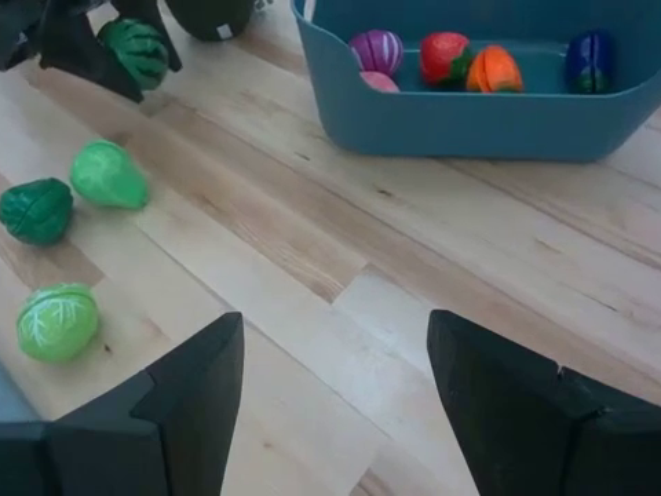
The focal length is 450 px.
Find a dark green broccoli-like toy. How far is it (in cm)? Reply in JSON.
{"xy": [35, 211], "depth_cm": 33.1}
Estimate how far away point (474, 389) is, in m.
0.083
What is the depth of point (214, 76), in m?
0.460
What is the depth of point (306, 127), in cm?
40.5
